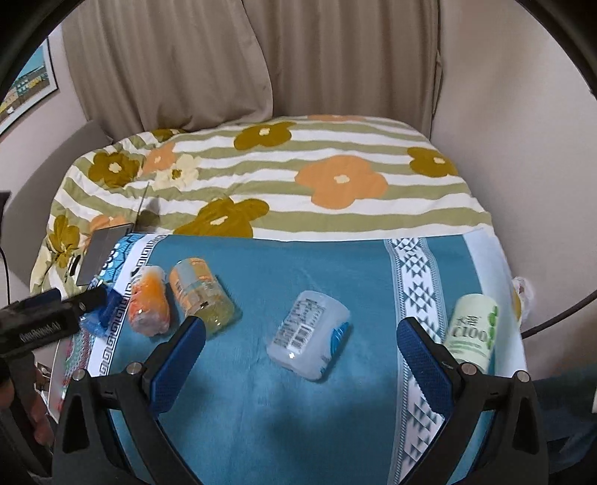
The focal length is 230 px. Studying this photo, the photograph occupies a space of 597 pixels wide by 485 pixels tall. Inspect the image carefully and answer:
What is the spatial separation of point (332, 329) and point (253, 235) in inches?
17.17

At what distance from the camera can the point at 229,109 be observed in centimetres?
107.8

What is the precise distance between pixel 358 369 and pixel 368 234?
398mm

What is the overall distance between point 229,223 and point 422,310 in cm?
53.7

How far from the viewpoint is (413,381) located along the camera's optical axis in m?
0.199

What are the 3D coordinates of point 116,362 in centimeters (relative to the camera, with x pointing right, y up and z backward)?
(-27.0, -16.2, -23.2)

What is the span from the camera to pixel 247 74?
34.65 inches

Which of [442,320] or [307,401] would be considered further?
[442,320]

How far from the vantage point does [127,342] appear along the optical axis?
252 mm

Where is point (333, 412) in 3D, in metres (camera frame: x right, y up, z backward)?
(0.037, -0.165, -0.194)

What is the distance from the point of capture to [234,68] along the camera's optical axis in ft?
2.881

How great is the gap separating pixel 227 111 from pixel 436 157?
1101 mm

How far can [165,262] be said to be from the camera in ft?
1.093

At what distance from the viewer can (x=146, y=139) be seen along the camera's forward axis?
1.067 m

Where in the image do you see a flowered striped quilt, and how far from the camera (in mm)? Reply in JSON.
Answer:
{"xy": [299, 179], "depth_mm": 710}

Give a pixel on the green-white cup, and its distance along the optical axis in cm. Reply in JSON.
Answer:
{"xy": [472, 332], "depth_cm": 17.0}

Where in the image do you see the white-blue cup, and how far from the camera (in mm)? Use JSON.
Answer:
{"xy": [310, 338], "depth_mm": 190}

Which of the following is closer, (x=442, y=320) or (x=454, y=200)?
(x=442, y=320)

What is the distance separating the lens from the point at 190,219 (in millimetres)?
668

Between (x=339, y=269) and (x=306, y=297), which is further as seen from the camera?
(x=339, y=269)
